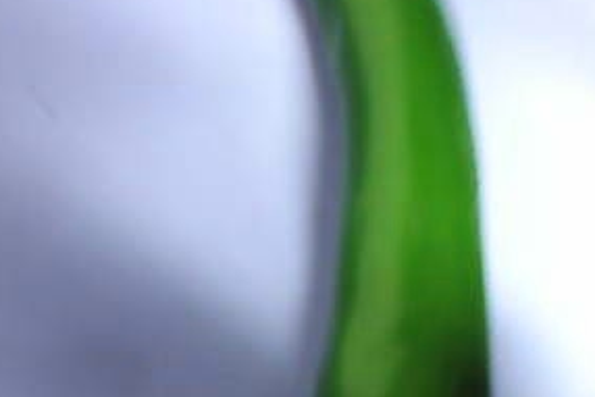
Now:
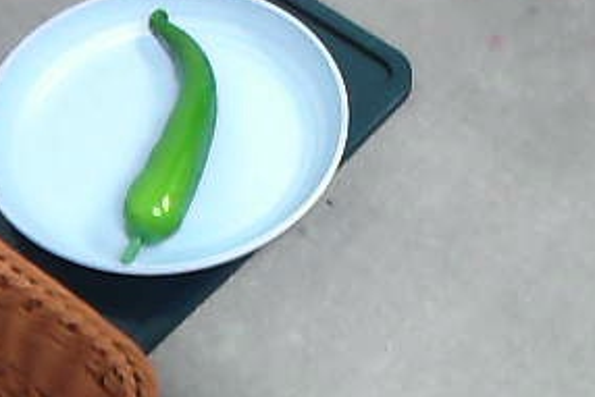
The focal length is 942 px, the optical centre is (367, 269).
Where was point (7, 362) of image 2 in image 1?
out of view
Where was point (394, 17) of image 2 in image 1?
out of view
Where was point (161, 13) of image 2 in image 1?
out of view
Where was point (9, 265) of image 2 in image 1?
out of view
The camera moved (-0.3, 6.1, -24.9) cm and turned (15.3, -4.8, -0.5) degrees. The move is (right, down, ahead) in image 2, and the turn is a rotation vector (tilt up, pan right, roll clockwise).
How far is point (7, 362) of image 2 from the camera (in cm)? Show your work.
Same point in image 1: out of view, so can't triangulate
Estimated depth ≈ 45.3 cm
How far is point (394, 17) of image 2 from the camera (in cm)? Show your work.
Same point in image 1: out of view, so can't triangulate
Estimated depth ≈ 60.5 cm
